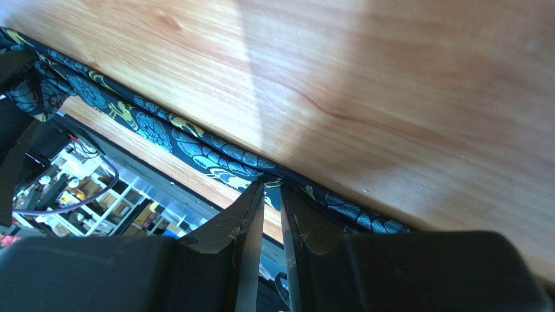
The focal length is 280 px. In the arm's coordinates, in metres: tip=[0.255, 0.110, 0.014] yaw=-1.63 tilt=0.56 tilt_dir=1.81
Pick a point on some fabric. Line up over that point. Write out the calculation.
Fabric: at (62, 78)
Going straight down, the gripper lands at: (272, 187)
Error right in the picture ≈ -0.182 m
Error up in the picture ≈ -0.008 m (measured in the arm's xy plane; from this camera angle, the point appears above the landing spot)
Picture right, in the arm's axes = (cos(yaw), sin(yaw)) = (cos(-1.63), sin(-1.63)) = (-0.059, -0.998)
Picture up, in the arm's axes = (-sin(yaw), cos(yaw)) = (0.998, -0.059)
Move = error right · picture right + error up · picture up = -0.182 · (-0.059, -0.998) + (-0.008) · (0.998, -0.059) = (0.003, 0.182) m
New position = tip + move = (0.255, 0.110) + (0.003, 0.182) = (0.258, 0.292) m
Length of the move = √(0.003² + 0.182²) = 0.182 m
Lined up to begin with (within 0.02 m)? 0.182 ≥ 0.02, so no
